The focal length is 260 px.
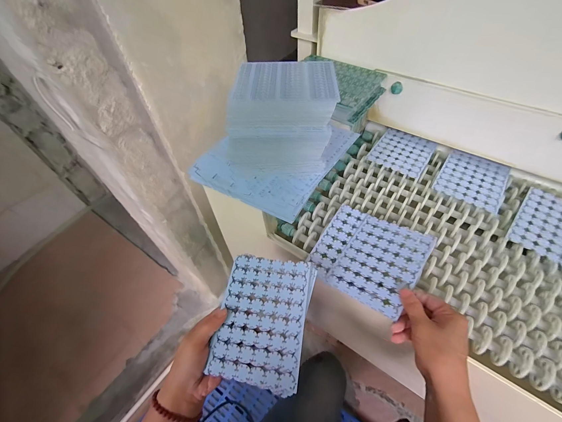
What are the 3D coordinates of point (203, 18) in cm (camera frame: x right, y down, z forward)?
(-17.6, -43.8, 59.6)

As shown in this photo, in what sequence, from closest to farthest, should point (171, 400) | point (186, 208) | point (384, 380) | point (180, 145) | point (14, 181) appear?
point (171, 400), point (180, 145), point (186, 208), point (384, 380), point (14, 181)

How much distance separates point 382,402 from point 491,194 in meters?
0.962

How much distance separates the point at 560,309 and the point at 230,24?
2.890 ft

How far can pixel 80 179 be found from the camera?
155.9 centimetres

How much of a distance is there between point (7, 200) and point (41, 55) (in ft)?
4.523

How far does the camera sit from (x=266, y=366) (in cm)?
31.7

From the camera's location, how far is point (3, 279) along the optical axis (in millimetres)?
1423

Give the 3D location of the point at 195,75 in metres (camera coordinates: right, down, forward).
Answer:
(-0.210, -0.332, 0.641)

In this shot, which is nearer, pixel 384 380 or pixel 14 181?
pixel 384 380

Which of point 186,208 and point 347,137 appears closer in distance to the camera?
point 347,137

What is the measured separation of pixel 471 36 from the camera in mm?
469

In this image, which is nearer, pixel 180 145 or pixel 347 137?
pixel 347 137

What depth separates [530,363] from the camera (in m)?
0.344

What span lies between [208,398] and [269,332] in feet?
0.496

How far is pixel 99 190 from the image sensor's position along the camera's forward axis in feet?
5.525

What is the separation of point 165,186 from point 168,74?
0.292 m

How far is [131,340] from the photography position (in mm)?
1300

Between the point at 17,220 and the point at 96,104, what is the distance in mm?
1464

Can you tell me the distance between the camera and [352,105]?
1.602 ft

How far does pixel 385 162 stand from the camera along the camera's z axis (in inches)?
22.59

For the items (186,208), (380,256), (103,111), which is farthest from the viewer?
(186,208)

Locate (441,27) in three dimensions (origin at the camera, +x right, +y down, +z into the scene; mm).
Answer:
(291, -332, 473)
